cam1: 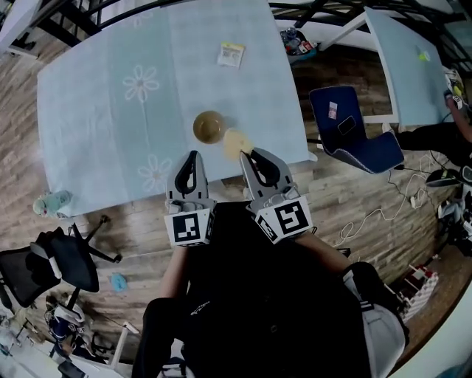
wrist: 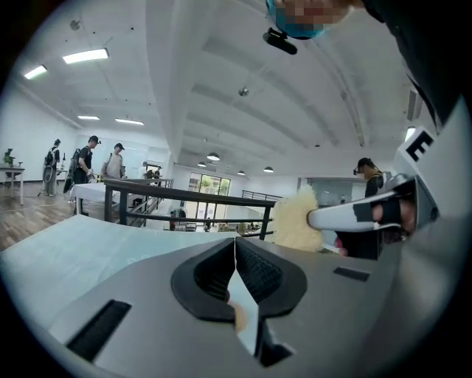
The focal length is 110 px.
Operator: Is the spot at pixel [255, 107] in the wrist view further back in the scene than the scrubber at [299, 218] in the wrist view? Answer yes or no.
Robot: yes
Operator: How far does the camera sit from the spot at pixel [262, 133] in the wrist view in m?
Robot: 4.40 meters
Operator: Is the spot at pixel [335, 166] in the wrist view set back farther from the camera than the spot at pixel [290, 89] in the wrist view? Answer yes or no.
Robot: yes
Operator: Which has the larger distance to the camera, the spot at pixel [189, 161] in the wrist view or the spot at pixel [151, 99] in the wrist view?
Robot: the spot at pixel [189, 161] in the wrist view
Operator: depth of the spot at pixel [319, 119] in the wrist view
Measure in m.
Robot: 2.66 meters
